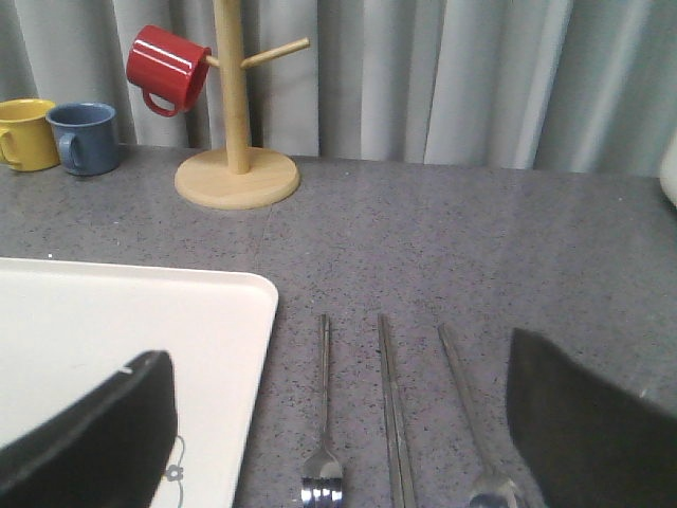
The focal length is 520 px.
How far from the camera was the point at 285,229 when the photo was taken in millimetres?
551

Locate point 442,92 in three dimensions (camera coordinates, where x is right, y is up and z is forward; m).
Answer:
(0.135, 0.187, 0.655)

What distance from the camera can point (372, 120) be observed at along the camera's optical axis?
68.1cm

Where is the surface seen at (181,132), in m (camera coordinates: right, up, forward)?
(-0.210, 0.149, 0.714)

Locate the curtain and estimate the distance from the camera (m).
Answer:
(444, 74), 0.642 m

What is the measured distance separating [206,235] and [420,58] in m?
0.341

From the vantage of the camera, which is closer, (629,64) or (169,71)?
(169,71)

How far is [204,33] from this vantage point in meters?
0.647

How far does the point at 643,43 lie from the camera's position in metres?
0.621

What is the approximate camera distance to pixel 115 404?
3.52 inches

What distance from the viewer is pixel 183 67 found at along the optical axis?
0.537m

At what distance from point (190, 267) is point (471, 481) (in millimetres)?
301

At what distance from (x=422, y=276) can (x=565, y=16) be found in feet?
1.162

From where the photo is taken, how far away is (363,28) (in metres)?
0.622

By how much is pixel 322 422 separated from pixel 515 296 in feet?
0.731

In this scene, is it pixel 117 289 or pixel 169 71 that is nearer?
pixel 117 289

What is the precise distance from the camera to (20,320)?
41.4cm
